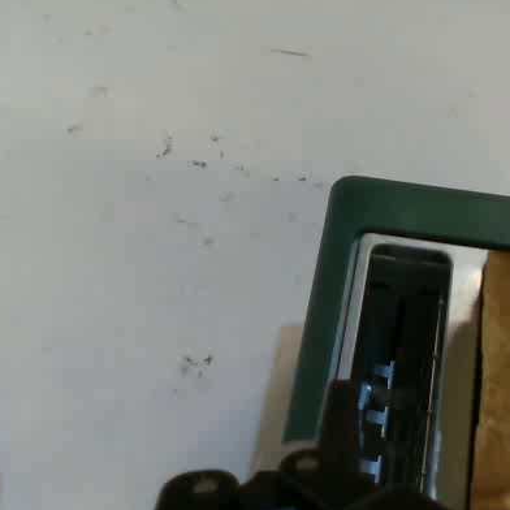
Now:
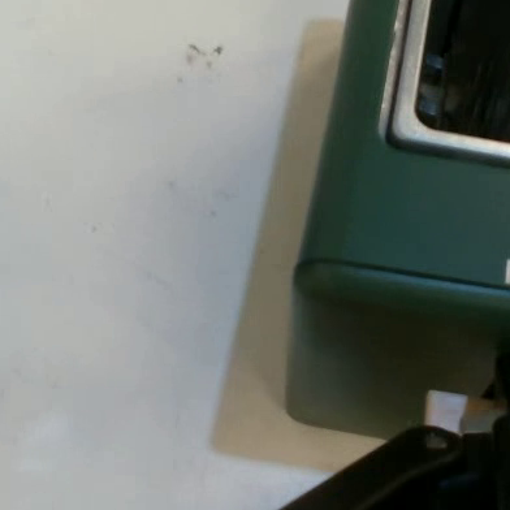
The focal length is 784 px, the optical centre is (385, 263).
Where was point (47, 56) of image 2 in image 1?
[66, 375]
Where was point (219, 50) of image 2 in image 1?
[209, 359]
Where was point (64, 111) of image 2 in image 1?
[78, 426]
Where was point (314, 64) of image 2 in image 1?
[287, 366]
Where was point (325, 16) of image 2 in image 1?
[298, 320]
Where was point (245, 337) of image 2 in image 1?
out of view
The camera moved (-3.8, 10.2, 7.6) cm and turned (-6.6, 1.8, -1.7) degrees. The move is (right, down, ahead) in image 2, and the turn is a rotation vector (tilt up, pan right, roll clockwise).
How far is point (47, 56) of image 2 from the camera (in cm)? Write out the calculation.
Match in image 1: (66, 375)
Lens distortion: small
Corrected for the turn = (66, 375) rotated by (6.6, -1.8, 1.7) degrees = (38, 275)
Parallax in y = 275 - 56 = 219 px
Pixels from centre = 275 - 263 = 12 px
Depth = (focal length · move down - pixels from centre · move ahead) / parallax = (784 · 10.2 - 12 · 7.6) / 219 = (7996.8 - 91.2) / 219 = 7905.6 / 219 = 36.1 cm
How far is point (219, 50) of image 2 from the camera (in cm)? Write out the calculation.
Match in image 1: (209, 359)
Lens distortion: small
Corrected for the turn = (209, 359) rotated by (6.6, -1.8, 1.7) degrees = (183, 263)
Parallax in y = 263 - 50 = 213 px
Pixels from centre = 263 - 263 = 0 px
Depth = (focal length · move down - pixels from centre · move ahead) / parallax = (784 · 10.2 - 0 · 7.6) / 213 = (7996.8 - 0) / 213 = 7996.8 / 213 = 37.5 cm
